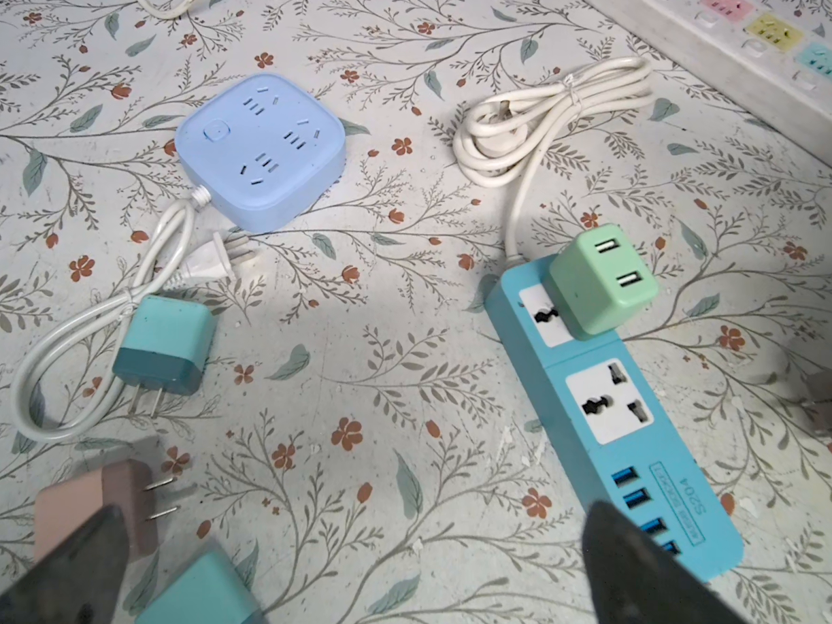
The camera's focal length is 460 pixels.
If a robot told to pick up whichever of the blue square socket at (258, 156) or the light green adapter is on the left grabbed the wrong one, which did it grab?
the light green adapter
Hooking the blue square socket at (258, 156) and towing it leftward across the picture would take it which way, toward the centre or away from the centre?
away from the centre
Which thirds line could the light green adapter reach without crossing the centre of the frame: left or right?
right
